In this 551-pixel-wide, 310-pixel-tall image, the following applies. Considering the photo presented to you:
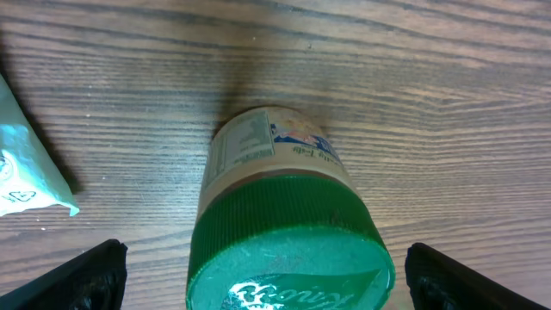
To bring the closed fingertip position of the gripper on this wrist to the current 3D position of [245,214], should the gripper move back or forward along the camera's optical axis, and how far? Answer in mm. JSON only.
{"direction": "back", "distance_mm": 17}

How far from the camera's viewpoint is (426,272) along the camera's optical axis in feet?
0.272

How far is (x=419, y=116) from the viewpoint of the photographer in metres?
0.155

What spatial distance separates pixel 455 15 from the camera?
0.423ft

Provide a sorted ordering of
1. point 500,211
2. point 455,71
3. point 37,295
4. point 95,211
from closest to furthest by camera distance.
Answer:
point 37,295, point 455,71, point 95,211, point 500,211

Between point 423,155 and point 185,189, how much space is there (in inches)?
5.68

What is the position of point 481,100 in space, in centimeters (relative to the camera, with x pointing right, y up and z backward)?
(11.6, 3.0, -15.4)

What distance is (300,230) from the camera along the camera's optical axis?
0.072 meters

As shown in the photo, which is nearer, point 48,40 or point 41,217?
point 48,40

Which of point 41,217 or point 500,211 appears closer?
point 41,217

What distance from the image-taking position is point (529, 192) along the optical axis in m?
0.197

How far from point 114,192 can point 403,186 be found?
6.96 inches

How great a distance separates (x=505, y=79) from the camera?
0.489 feet

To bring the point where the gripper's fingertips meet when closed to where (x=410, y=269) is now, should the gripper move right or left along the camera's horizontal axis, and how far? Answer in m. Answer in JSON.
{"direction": "right", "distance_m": 0.046}

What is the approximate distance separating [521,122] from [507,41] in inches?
2.18

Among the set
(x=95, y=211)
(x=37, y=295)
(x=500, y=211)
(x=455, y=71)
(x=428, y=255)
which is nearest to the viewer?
(x=37, y=295)

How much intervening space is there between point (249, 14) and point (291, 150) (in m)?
0.064

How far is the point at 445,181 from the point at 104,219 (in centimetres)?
21.7

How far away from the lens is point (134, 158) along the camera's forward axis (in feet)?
0.490

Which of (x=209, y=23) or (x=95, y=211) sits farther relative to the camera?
(x=95, y=211)

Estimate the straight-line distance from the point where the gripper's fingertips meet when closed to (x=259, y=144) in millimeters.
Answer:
40

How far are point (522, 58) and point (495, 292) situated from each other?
14.0 cm

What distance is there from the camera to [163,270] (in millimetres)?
197

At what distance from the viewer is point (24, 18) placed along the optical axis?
111 millimetres

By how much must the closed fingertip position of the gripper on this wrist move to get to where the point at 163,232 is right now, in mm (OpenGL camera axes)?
(-70, -16, -84)

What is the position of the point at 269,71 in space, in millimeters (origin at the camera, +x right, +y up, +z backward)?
(-1, 39, -133)

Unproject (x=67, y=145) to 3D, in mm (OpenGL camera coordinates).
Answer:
(-105, 4, -141)
